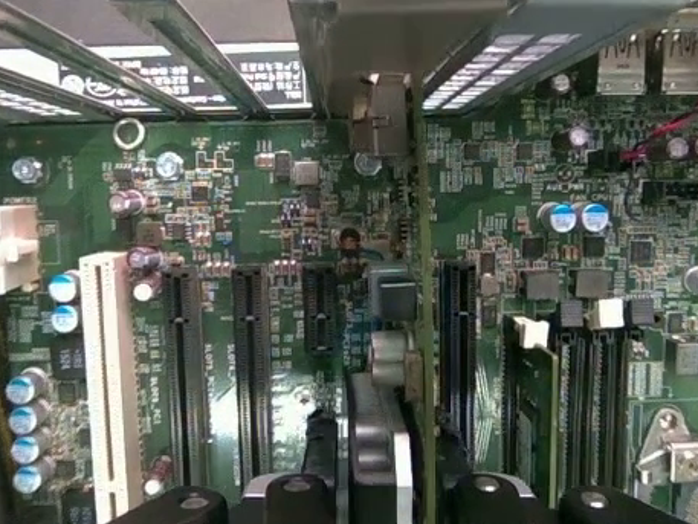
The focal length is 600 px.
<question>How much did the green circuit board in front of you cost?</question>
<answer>Can't tell from the photo</answer>
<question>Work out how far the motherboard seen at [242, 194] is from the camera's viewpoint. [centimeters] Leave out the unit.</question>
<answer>17.7</answer>
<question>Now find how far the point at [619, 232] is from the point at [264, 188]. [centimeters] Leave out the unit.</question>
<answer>10.8</answer>
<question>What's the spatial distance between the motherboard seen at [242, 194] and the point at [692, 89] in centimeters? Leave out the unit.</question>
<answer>12.9</answer>
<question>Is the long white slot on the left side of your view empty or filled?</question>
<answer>Empty</answer>
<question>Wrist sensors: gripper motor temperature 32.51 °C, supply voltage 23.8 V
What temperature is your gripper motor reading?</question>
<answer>My gripper motor is reading 32.51 °C.</answer>
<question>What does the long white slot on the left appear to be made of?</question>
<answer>Plastic</answer>
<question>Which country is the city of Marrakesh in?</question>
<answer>Morocco</answer>
